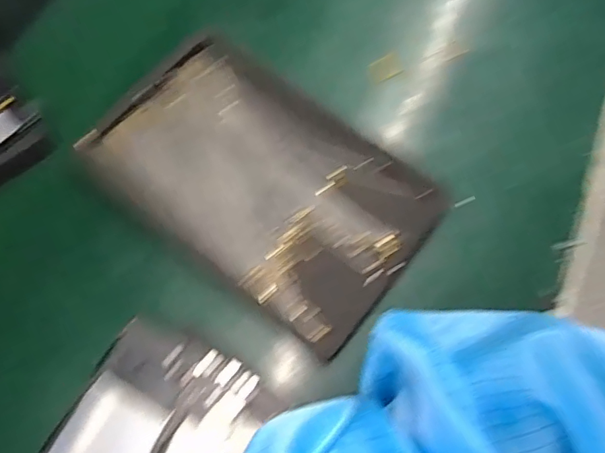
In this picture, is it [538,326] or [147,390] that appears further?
[147,390]

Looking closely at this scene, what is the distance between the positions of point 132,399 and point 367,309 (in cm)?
16.2

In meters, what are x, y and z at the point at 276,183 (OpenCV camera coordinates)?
(-0.019, -0.031, 0.355)

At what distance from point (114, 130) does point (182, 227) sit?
9.6 cm

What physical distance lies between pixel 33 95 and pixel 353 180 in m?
0.27

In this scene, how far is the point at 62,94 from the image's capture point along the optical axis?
0.40 metres

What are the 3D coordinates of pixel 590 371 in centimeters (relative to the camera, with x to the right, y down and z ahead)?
(11.0, 5.5, 18.7)

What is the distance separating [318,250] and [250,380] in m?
0.10

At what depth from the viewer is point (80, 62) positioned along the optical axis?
0.41 m

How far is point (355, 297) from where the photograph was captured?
33.5cm

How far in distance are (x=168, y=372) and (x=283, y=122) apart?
20.2 cm

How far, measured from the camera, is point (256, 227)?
1.141ft

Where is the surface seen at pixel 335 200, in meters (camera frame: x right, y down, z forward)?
(0.024, -0.020, 0.359)

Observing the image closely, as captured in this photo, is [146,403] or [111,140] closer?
[146,403]

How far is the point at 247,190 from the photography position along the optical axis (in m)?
0.35

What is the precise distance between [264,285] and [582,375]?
0.654 ft

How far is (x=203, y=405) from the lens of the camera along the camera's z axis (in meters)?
0.30

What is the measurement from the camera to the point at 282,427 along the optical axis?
219 mm

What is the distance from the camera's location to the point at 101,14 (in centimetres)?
42.6

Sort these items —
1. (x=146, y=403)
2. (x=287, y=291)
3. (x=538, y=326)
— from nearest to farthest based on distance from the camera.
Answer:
1. (x=538, y=326)
2. (x=146, y=403)
3. (x=287, y=291)

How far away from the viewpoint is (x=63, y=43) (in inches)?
16.25

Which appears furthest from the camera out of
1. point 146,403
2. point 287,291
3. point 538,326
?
point 287,291
